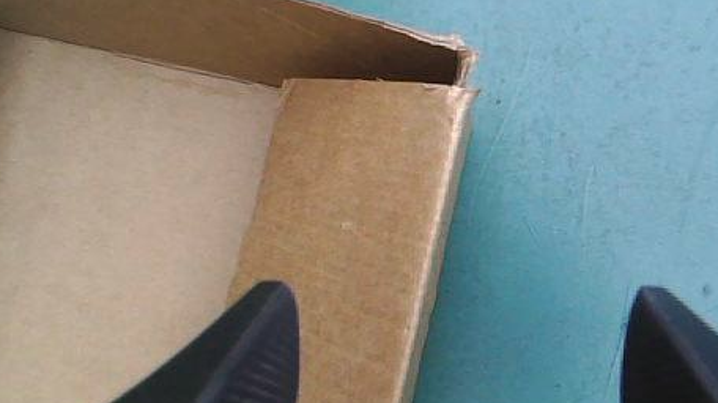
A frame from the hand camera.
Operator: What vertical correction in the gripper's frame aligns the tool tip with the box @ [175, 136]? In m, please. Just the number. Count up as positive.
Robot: -0.048
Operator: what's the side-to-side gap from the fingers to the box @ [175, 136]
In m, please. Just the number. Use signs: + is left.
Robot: 0.122
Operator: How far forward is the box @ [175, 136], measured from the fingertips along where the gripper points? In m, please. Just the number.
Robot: 0.215
